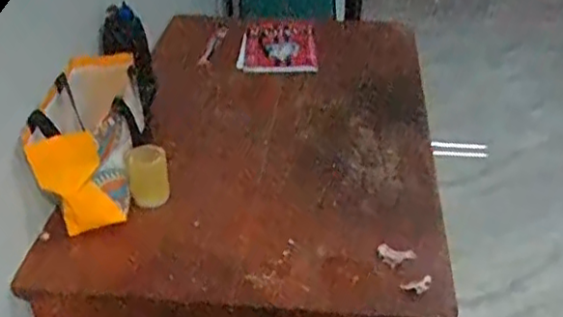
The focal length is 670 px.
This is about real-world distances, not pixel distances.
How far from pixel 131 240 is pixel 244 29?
2.417 ft

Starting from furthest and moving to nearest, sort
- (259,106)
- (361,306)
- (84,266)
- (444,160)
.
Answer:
(444,160)
(259,106)
(84,266)
(361,306)

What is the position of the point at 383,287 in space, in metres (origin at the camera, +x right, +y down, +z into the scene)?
(0.149, 0.188, 0.980)

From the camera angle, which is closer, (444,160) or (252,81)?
(252,81)

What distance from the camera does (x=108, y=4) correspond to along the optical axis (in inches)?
49.62

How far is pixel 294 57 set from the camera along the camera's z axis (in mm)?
1600

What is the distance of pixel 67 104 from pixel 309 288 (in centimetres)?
51.8

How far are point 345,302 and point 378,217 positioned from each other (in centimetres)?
14.4

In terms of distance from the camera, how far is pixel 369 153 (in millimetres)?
1284

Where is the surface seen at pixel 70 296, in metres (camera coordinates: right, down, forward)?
(-0.340, 0.222, 1.082)

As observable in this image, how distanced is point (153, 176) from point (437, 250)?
481 mm

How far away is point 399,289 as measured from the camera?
0.980 meters

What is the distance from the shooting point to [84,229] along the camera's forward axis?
105.0 cm

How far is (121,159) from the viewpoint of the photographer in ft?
3.652

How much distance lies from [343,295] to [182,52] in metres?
0.912

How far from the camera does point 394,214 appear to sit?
104.4 cm

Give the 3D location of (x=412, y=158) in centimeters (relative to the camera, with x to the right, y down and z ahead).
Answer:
(23.5, 0.1, 120.6)

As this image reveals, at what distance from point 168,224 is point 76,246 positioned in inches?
6.36

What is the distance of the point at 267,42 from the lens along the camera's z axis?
1.646 metres

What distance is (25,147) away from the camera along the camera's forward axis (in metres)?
1.001

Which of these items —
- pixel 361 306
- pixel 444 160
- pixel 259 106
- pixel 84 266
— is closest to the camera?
pixel 361 306

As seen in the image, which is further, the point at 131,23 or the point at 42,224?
the point at 131,23

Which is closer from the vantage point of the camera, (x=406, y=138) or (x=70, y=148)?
(x=70, y=148)
